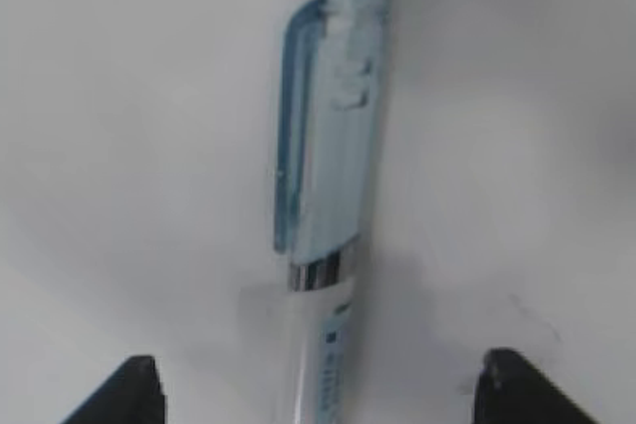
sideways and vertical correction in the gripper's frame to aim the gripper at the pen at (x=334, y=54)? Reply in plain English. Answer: The in-plane displacement from the gripper axis to the pen at (x=334, y=54) amounts to 0.004 m to the right and 0.044 m up.
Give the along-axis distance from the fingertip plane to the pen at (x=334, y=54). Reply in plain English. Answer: Along the tool axis, the pen at (x=334, y=54) sits beyond the tool tip by 0.022 m.
